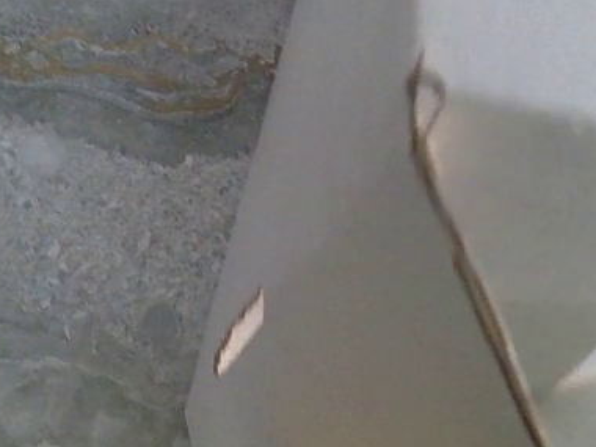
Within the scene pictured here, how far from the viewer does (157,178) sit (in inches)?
6.88

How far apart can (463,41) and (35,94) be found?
0.490 feet

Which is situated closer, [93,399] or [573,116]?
[573,116]

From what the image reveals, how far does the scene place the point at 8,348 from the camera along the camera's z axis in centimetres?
14.0

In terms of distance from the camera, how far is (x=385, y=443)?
0.203 ft

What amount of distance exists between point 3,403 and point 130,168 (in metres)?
0.070

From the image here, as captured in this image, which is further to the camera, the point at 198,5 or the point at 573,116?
the point at 198,5

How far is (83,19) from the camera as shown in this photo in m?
0.185

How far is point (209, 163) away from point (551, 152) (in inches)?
5.74

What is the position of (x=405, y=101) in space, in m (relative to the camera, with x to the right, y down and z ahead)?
(0.008, -0.009, 0.049)

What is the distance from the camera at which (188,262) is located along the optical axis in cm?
16.8

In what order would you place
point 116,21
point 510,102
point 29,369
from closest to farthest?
point 510,102, point 29,369, point 116,21

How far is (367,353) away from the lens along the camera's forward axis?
0.205 feet

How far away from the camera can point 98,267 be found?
15.7cm

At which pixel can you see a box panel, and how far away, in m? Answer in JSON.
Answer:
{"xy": [380, 370], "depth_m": 0.061}

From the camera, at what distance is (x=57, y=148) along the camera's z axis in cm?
16.6

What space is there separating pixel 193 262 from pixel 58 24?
0.079m

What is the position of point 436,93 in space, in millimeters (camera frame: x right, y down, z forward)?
(10, -9, 46)
